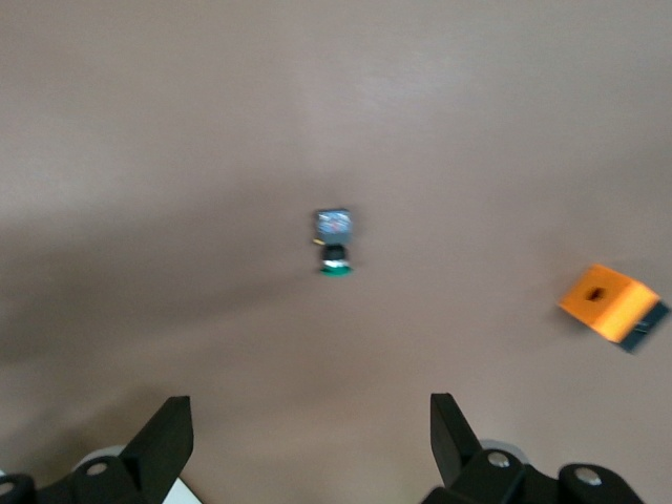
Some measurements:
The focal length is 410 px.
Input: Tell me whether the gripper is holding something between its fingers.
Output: No, it isn't.
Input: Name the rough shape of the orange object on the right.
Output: Roughly a cube
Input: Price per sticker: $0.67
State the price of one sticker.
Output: $0.67
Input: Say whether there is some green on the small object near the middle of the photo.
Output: Yes, the small object near the middle has a green part at its bottom end.
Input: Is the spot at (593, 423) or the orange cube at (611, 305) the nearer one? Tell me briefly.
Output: The orange cube at (611, 305), it seems.
